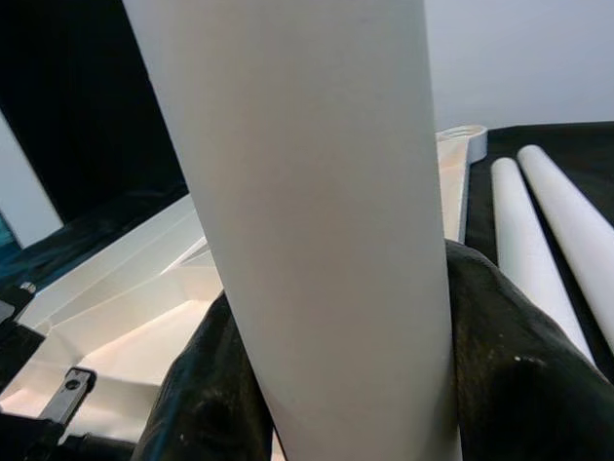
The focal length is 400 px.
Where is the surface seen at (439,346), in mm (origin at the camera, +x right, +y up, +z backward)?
(21, -19, -64)

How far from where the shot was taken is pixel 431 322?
6.2 centimetres

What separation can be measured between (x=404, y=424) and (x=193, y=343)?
0.119 feet

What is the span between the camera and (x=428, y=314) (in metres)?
0.061

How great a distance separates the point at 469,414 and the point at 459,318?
1.5cm

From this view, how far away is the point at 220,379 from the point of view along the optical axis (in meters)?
0.057

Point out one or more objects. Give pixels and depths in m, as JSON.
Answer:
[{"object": "leg", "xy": [310, 229], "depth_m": 0.054}]

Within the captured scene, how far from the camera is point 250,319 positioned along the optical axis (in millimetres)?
61

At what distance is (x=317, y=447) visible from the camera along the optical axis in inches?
2.56

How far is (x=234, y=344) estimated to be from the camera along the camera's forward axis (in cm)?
6.3

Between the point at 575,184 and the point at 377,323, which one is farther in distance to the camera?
the point at 575,184

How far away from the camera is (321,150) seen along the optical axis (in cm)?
5.2

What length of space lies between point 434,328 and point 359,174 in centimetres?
2.8

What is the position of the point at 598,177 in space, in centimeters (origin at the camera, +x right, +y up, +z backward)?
(27.5, 5.0, -37.0)

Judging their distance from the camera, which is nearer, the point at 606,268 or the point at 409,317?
the point at 409,317

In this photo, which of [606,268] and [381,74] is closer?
[381,74]

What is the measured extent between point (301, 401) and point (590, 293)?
0.218 meters

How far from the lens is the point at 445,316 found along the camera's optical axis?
0.065 meters
